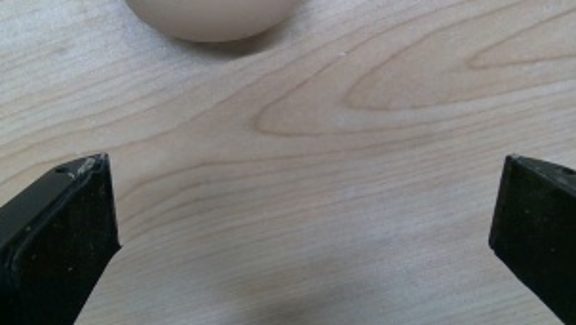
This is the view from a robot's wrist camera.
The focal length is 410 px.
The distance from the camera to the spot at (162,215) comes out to 5.0 inches.
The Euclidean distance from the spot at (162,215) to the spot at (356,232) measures 2.4 inches.
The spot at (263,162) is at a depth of 5.0 inches.
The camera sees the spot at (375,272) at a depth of 5.4 inches.
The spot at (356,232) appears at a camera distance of 5.3 inches.
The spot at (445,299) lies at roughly 5.5 inches from the camera.
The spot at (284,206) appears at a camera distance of 5.1 inches.
